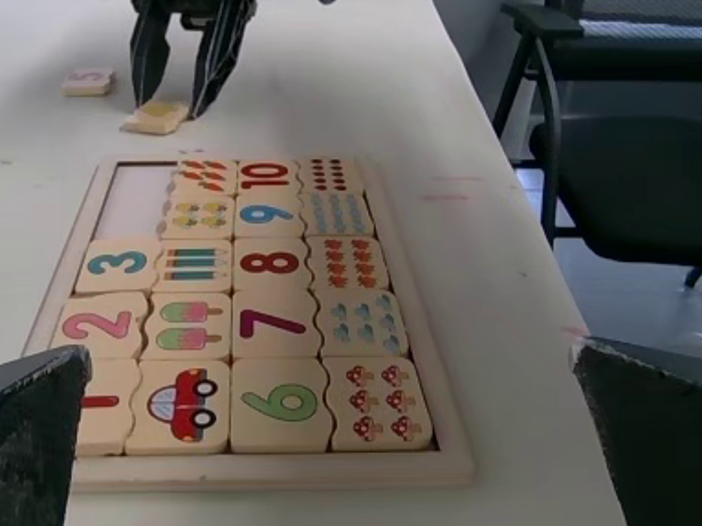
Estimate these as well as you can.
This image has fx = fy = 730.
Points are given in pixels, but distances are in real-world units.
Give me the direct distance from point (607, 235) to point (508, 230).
719 millimeters.
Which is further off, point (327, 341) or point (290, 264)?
Point (290, 264).
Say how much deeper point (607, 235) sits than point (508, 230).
668 millimeters.
